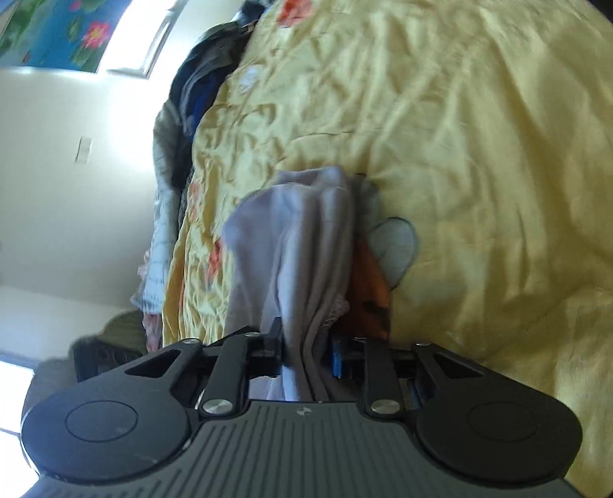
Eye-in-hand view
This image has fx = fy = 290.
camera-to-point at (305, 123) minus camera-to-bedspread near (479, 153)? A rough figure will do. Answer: 119 millimeters
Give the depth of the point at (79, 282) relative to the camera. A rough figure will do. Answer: 1678 millimeters
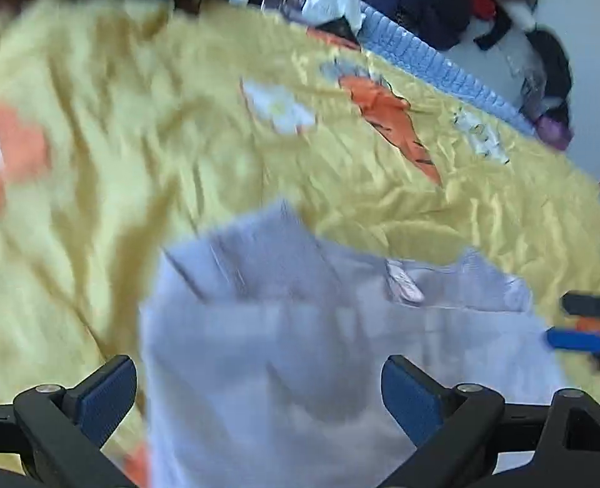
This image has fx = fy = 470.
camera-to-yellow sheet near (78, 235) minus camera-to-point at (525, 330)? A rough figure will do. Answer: -125 millimeters
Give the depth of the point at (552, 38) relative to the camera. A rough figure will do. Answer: 1625 millimeters
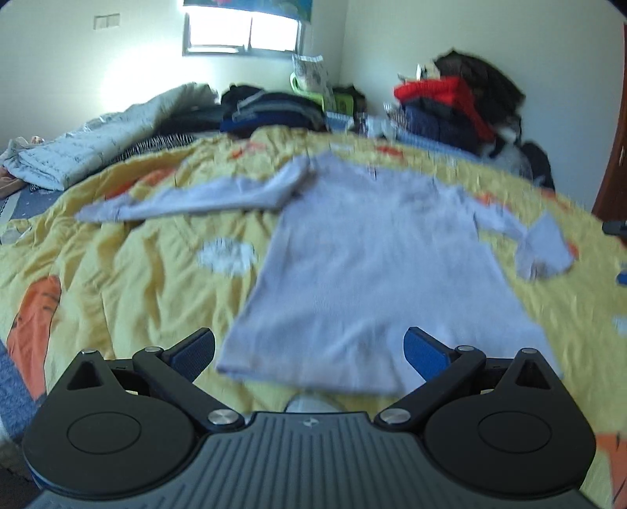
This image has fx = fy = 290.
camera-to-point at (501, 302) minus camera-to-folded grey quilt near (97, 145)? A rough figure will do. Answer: -349 millimeters
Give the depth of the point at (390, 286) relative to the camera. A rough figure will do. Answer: 278 millimeters
